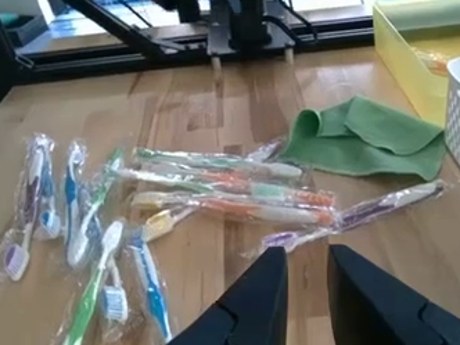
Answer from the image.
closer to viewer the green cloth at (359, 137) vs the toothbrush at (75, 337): toothbrush
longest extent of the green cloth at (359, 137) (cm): 16
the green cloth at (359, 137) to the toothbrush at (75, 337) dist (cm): 32
